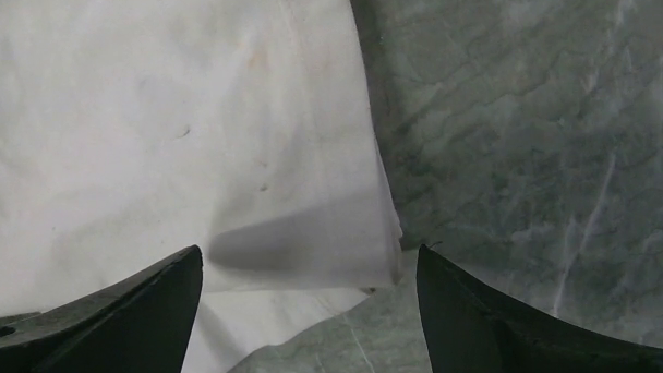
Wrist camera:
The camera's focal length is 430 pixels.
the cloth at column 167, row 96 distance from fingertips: 74 mm
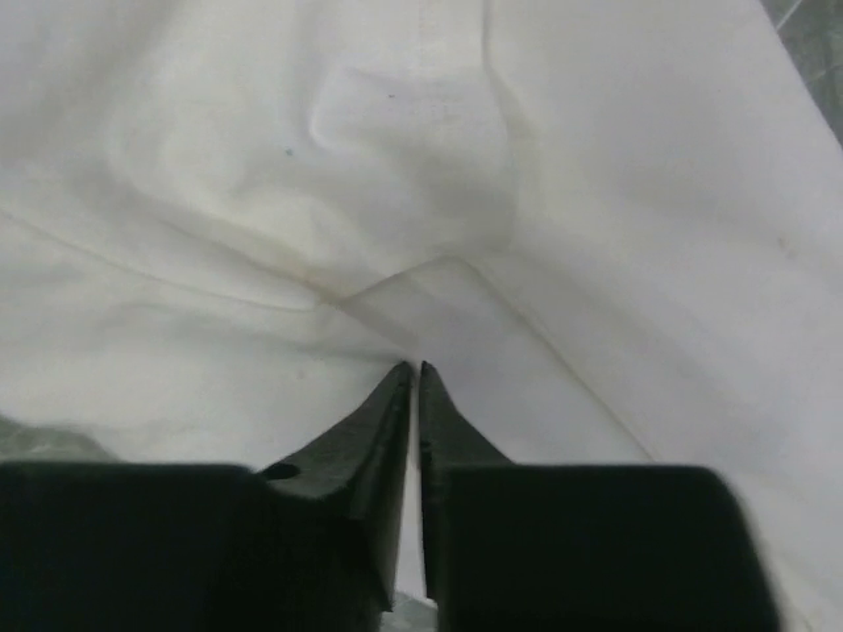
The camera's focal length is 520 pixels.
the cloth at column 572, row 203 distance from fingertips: 83 mm
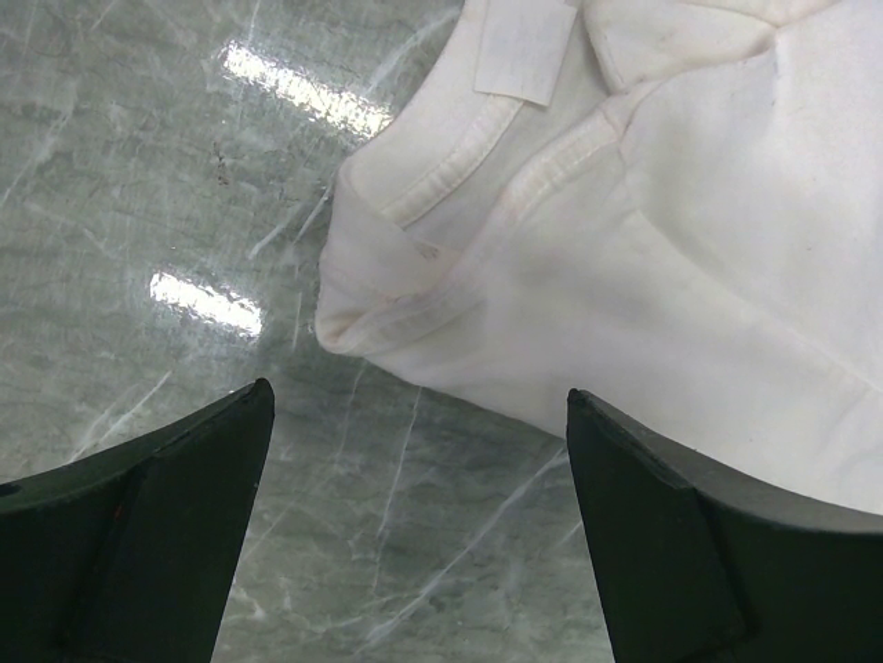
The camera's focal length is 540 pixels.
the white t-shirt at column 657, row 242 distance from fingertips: 94 mm
